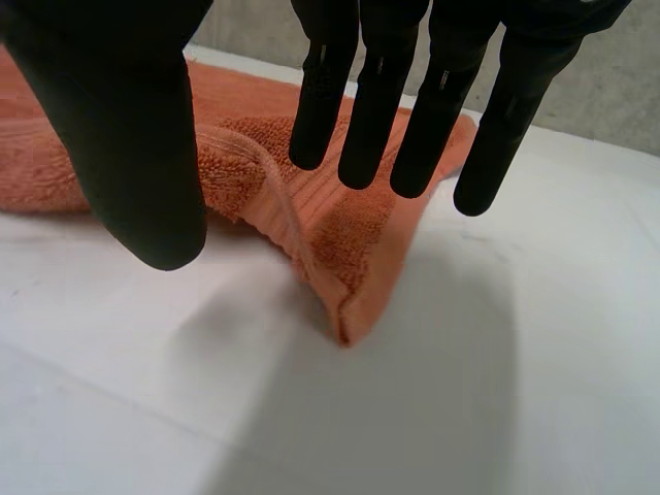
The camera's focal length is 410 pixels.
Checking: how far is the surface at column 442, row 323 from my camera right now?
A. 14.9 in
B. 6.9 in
B.
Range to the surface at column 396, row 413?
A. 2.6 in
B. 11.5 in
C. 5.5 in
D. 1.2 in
C.
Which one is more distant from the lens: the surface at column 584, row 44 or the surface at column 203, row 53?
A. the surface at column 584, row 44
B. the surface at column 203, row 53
B.
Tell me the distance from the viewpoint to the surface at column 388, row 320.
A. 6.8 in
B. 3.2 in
A.
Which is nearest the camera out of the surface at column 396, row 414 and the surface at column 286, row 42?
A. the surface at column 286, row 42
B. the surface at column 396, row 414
B.
